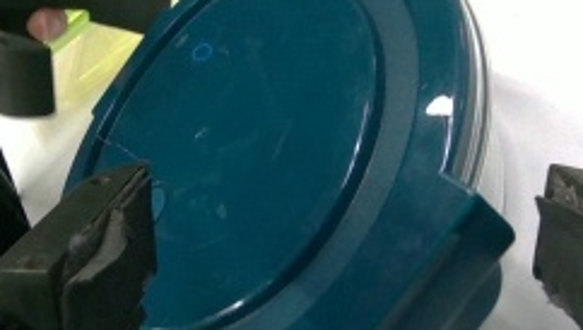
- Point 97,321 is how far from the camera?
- about 71 millimeters
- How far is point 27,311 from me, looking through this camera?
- about 64 millimeters
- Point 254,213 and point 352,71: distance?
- about 39 millimeters
